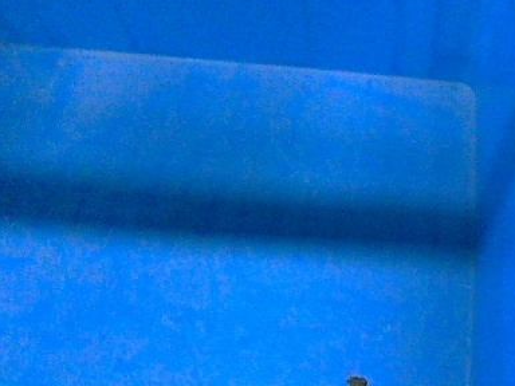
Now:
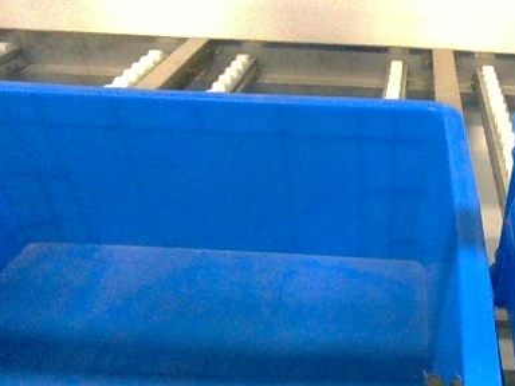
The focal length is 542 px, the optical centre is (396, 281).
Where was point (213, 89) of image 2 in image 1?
out of view
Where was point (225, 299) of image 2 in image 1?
[227, 129]
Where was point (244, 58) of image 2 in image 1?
out of view
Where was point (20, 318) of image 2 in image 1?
out of view
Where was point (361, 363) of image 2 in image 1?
[394, 220]
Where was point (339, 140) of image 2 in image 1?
out of view
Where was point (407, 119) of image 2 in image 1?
out of view
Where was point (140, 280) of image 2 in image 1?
[119, 100]
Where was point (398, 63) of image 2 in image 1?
out of view
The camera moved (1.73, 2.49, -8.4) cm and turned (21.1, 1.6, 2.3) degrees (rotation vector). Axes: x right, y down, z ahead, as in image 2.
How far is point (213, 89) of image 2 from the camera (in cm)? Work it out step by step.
Same point in image 1: out of view, so can't triangulate
Estimated depth ≈ 88.3 cm
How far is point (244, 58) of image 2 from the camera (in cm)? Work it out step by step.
Same point in image 1: out of view, so can't triangulate
Estimated depth ≈ 98.3 cm
